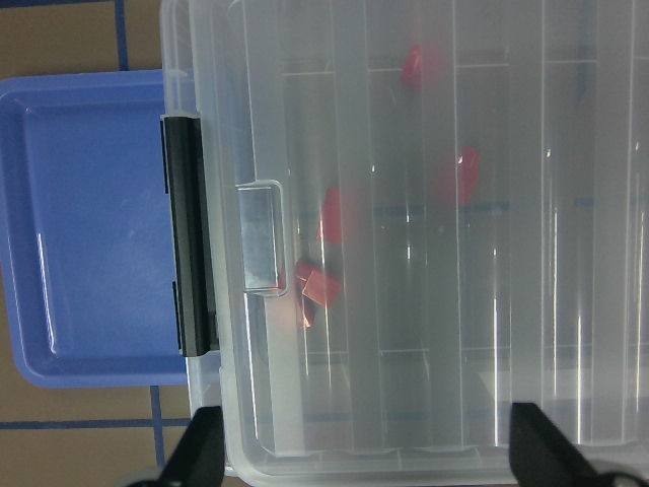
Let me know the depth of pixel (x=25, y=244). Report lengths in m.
Its depth is about 0.512 meters.
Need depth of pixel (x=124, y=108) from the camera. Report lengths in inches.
Estimated at 19.7 inches.
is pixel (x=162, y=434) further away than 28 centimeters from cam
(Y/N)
Y.
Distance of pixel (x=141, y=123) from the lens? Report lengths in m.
I'd estimate 0.503 meters.
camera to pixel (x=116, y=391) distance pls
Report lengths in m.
Depth: 0.542 meters.
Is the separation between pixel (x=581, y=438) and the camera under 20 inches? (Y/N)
Y.
